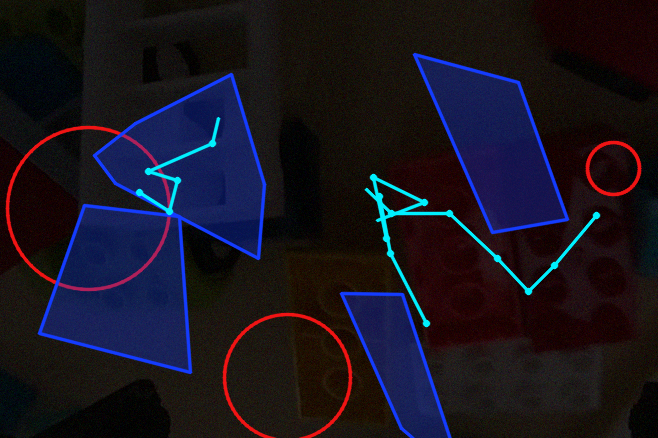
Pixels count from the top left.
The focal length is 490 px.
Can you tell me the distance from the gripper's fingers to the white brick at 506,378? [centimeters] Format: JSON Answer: {"answer_cm": 8.9}
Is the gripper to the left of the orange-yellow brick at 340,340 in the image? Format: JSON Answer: {"answer": false}
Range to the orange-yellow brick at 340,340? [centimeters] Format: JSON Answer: {"answer_cm": 16.1}
